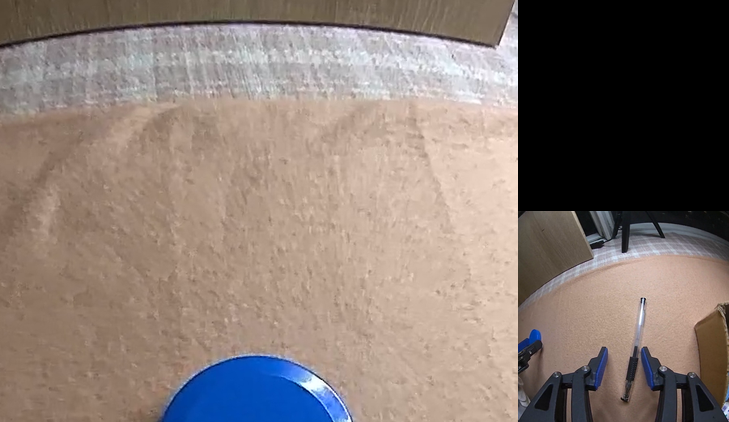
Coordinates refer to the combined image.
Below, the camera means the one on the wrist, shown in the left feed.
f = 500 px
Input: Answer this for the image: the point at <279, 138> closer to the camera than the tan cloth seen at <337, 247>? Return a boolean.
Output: false
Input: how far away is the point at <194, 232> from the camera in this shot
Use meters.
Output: That's 0.15m.
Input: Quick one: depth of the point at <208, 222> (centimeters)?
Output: Roughly 16cm from the viewpoint.
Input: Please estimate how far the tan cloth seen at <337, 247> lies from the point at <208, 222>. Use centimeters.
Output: I get 4cm.
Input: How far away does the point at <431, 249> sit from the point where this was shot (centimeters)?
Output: 16cm or so.
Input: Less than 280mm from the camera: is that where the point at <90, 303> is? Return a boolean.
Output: true
